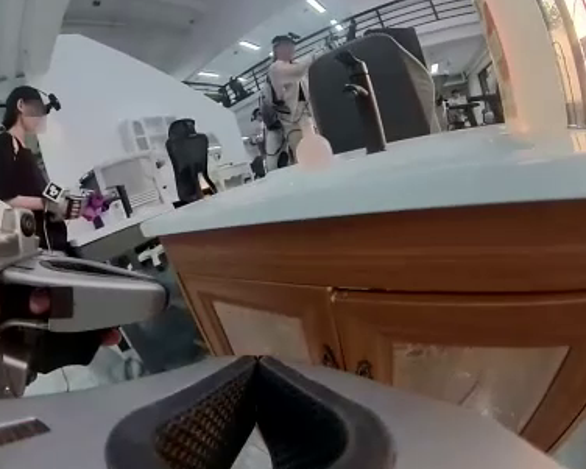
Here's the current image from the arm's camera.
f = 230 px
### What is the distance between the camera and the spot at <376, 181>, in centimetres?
I'd estimate 15.4 cm.

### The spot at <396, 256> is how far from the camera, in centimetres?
It's about 18.4 cm away.

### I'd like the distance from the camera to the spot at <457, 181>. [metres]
Roughly 0.130 m.

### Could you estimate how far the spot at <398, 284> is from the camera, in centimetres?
Approximately 19.2 cm.

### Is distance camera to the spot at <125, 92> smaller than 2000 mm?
no

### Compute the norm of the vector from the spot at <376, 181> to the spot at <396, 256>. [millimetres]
Straight line: 66 mm.

